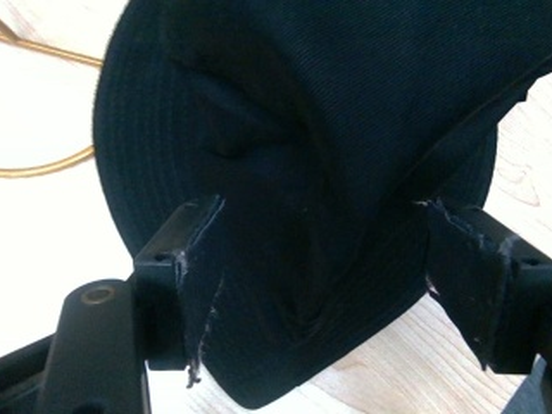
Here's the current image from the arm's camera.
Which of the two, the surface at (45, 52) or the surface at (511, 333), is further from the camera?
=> The surface at (45, 52).
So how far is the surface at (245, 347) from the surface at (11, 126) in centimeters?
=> 18.6 cm.
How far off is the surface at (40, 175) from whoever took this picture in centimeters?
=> 21.9 cm.
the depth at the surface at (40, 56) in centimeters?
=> 22.5 cm.
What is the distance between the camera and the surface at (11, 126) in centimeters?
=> 22.0 cm.
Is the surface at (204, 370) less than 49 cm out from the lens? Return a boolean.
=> True
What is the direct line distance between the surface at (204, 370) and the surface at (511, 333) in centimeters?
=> 18.7 cm.
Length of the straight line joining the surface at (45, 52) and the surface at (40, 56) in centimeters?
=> 0.4 cm.
